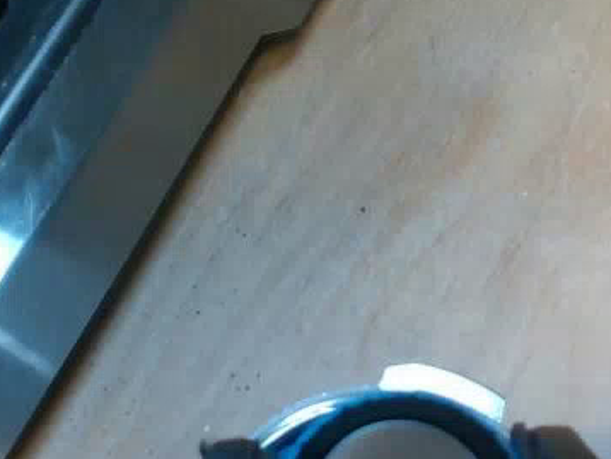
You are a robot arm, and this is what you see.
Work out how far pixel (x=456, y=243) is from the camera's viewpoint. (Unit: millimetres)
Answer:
Estimated at 229 millimetres.
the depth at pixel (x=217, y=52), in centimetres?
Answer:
Estimated at 21.4 centimetres.
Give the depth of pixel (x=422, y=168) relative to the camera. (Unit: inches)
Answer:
Around 9.3 inches.
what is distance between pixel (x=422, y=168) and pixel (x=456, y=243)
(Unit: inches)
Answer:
Straight line: 0.8 inches.
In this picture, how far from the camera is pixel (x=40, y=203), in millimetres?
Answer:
Roughly 188 millimetres.
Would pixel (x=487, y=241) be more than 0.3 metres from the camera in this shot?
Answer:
Nope
